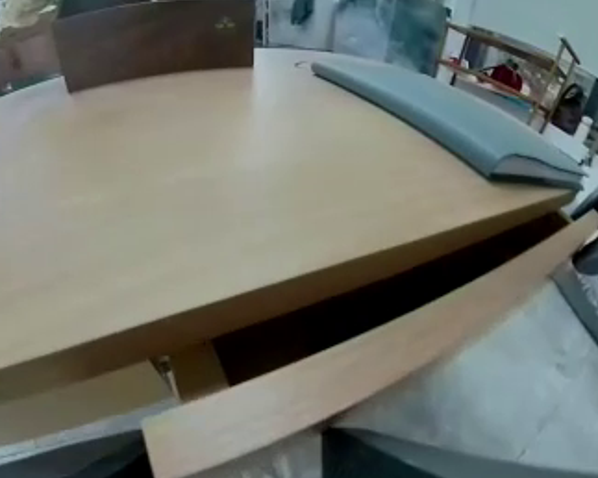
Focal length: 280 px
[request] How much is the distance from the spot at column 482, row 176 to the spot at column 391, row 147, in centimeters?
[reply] About 4.7 cm, straight-line.
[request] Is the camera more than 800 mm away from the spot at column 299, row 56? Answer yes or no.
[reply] No
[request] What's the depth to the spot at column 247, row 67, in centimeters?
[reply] 27.8 cm from the camera.
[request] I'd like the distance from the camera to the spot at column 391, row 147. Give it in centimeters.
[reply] Looks like 13.6 cm.
